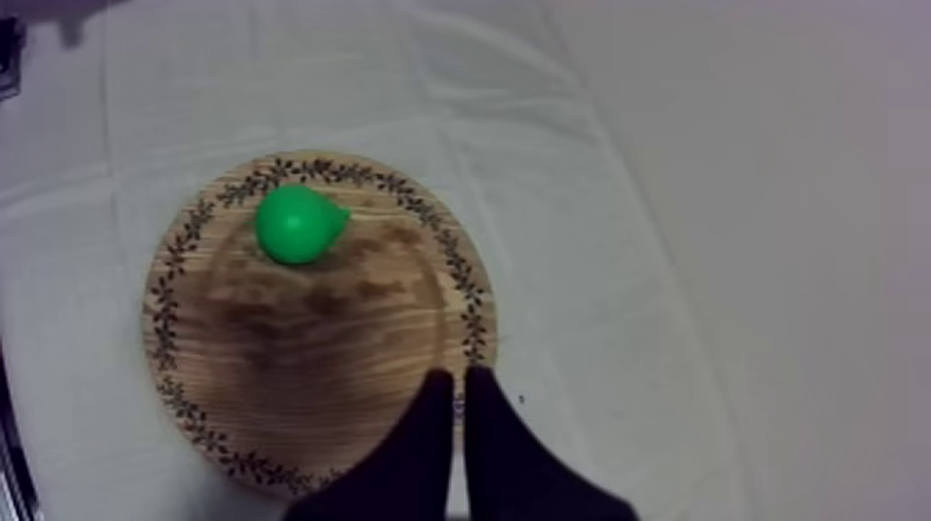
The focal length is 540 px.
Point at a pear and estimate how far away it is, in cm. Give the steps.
Location: (298, 223)
Opposite edges: (275, 259), (316, 191)
Size in pixels = √((316 - 275)² + (259 - 191)²) = 79 px
Actual size ≈ 6.3 cm
Depth = focal length · actual size / size in pixels = 540 · 6.3 / 79 = 43.1 cm
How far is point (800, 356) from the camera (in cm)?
50.6
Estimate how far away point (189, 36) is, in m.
0.47
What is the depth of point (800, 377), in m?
0.51
